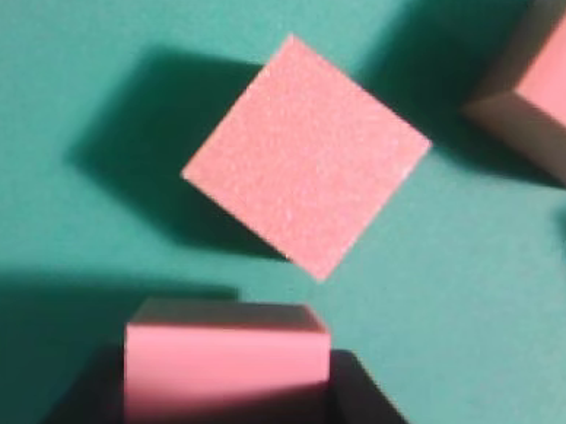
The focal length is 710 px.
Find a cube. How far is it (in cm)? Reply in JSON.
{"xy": [225, 388], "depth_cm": 10.5}
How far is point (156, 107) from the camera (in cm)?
15.5
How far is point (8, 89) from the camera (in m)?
0.15
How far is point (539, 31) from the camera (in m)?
0.14
